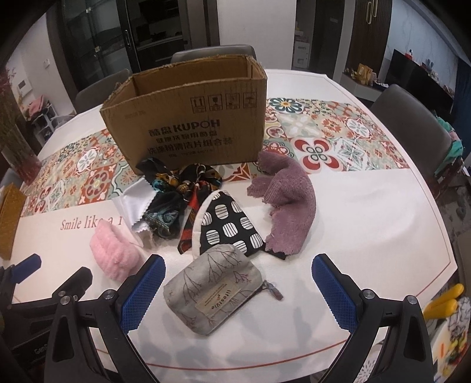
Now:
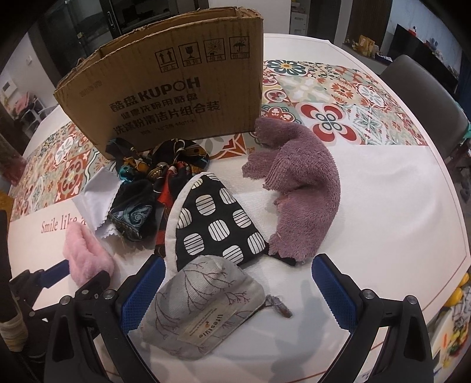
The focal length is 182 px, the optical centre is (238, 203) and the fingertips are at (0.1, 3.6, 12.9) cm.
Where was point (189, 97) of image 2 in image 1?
[211, 133]
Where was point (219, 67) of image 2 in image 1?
[234, 113]
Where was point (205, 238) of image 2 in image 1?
[220, 234]
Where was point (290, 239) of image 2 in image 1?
[281, 238]
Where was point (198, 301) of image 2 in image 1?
[216, 271]
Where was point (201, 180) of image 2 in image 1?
[219, 194]
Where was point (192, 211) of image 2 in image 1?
[212, 214]
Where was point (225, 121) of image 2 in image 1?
[235, 153]
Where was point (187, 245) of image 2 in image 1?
[208, 237]
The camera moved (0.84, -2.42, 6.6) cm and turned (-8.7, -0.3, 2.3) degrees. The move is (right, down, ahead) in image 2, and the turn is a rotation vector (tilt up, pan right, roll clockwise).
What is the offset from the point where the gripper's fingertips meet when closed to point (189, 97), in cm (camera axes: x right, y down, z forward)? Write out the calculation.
Match in image 1: (211, 133)
Lens distortion: too large to triangulate
Depth by eye ≈ 16.2 cm
Right of the camera ≈ -5.1 cm
Down from the camera ≈ -11.0 cm
Offset = (right, down, depth) − fingertips = (-5.1, -11.0, 16.2) − (0.1, 3.6, 12.9) = (-5.2, -14.6, 3.3) cm
Would closing now pinch that exact spot? no
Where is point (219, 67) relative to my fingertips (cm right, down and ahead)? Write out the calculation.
Match in image 1: (234, 113)
Lens distortion: too large to triangulate
Depth by eye ≈ 13.3 cm
Right of the camera ≈ -1.7 cm
Down from the camera ≈ -12.6 cm
Offset = (right, down, depth) − fingertips = (-1.7, -12.6, 13.3) − (0.1, 3.6, 12.9) = (-1.8, -16.2, 0.4) cm
Would closing now pinch that exact spot? no
